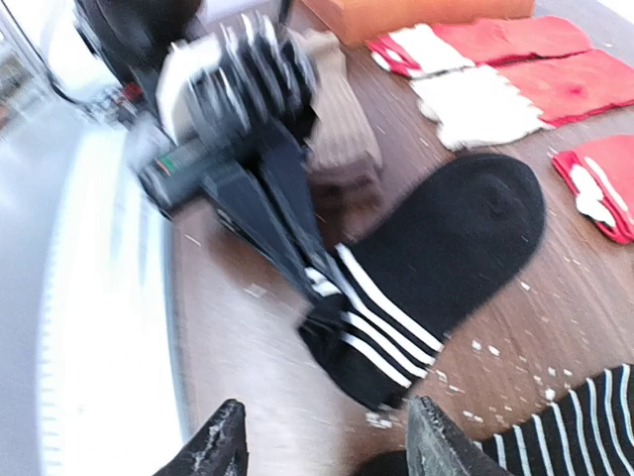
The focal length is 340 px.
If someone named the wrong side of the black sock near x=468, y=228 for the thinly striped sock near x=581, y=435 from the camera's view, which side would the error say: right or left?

Left.

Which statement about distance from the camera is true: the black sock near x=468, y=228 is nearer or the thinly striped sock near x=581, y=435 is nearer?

The thinly striped sock is nearer.

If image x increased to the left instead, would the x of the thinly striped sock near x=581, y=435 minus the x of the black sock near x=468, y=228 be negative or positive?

Negative.

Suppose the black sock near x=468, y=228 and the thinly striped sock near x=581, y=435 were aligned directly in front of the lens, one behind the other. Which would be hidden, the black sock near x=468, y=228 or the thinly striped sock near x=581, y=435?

The black sock.

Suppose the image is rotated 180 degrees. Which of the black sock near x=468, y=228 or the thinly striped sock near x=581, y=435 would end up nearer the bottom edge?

The black sock.

